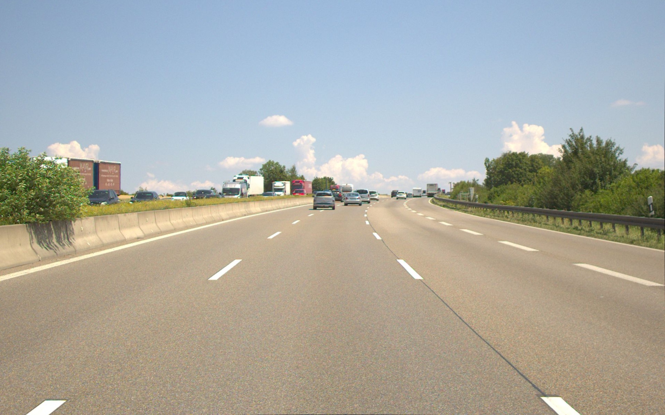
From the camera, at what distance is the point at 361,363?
10503 millimetres

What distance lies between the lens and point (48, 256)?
25079mm

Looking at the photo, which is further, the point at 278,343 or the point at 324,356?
the point at 278,343

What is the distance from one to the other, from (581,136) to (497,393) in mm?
65293

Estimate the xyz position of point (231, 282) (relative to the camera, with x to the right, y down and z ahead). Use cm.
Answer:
(-161, 129, 1935)

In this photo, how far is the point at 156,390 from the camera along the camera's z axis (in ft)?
29.5

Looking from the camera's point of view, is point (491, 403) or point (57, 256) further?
point (57, 256)

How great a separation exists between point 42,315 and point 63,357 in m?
3.63

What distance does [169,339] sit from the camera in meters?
12.2

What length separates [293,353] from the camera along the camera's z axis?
11.2 meters

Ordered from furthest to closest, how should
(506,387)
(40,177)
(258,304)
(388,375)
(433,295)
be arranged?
1. (40,177)
2. (433,295)
3. (258,304)
4. (388,375)
5. (506,387)

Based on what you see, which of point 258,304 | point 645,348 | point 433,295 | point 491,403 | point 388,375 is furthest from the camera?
point 433,295

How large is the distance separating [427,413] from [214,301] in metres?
8.33

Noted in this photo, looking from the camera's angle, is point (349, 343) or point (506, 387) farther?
point (349, 343)

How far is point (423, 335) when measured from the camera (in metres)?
12.7

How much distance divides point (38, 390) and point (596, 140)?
66119 mm

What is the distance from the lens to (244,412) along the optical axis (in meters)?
8.24

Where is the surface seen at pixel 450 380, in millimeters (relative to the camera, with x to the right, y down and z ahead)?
(980, 1438, 9665)

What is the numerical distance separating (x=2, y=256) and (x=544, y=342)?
42.0ft

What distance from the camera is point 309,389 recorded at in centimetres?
917

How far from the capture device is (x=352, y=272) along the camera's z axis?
2210 centimetres

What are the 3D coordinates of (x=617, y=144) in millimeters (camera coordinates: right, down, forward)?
(16367, -3368, 67719)

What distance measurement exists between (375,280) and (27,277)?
5.90 meters
